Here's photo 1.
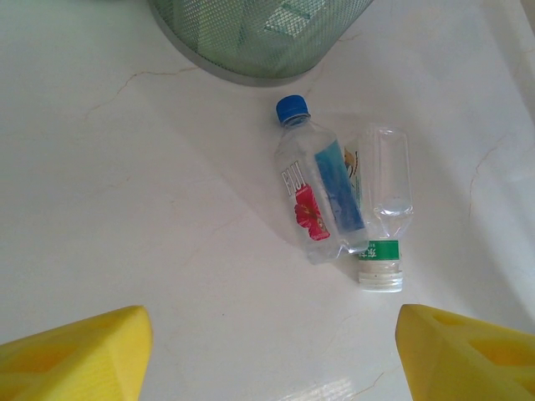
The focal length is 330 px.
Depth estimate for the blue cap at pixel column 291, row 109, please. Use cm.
32.0 centimeters or so.

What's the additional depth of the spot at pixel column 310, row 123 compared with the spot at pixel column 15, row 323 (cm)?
Looks like 9.4 centimeters.

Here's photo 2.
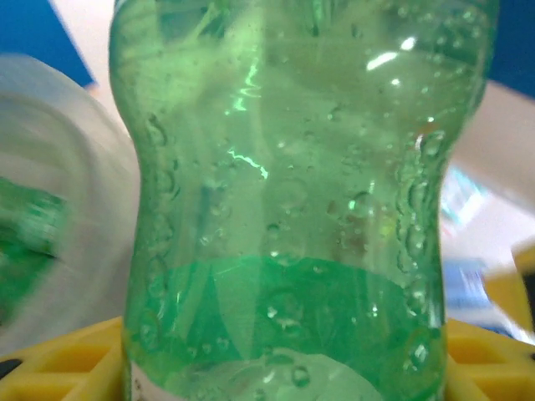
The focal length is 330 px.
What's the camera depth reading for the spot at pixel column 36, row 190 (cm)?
Estimated at 33.3 centimeters.

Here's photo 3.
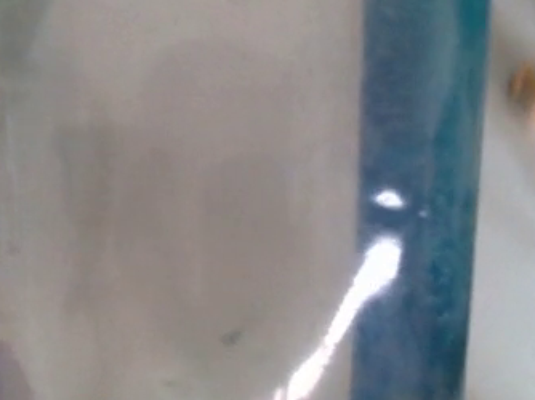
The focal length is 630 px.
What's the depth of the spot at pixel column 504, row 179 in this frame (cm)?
Somewhere near 53.1 centimeters.

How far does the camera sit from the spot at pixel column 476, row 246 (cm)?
Close to 49.9 centimeters.

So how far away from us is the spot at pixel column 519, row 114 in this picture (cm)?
56.2 centimeters, roughly.

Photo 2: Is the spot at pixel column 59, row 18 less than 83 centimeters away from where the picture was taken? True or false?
true

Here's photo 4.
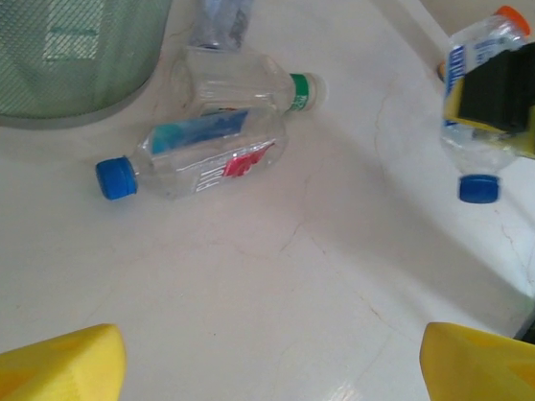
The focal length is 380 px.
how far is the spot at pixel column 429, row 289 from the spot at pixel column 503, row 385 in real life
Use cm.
About 36.1 centimeters.

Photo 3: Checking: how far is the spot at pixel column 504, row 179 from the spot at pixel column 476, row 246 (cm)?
That's roughly 6.9 centimeters.

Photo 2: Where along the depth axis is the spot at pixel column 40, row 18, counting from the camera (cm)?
Maybe 40.9 centimeters.

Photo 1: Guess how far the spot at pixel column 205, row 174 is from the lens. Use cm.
I'd say 30.9 centimeters.

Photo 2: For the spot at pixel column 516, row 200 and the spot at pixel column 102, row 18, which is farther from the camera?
the spot at pixel column 516, row 200

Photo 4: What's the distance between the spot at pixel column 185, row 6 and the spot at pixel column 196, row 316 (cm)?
About 34.0 centimeters apart.

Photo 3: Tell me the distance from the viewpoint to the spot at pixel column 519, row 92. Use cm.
Roughly 55.7 centimeters from the viewpoint.

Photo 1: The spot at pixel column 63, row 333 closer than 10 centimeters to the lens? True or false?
true

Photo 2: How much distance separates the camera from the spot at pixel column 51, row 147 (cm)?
29.0 centimeters or so.

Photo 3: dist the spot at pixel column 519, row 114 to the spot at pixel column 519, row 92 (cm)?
Around 1.9 centimeters.

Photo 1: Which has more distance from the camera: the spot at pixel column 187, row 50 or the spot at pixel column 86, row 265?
That's the spot at pixel column 187, row 50.

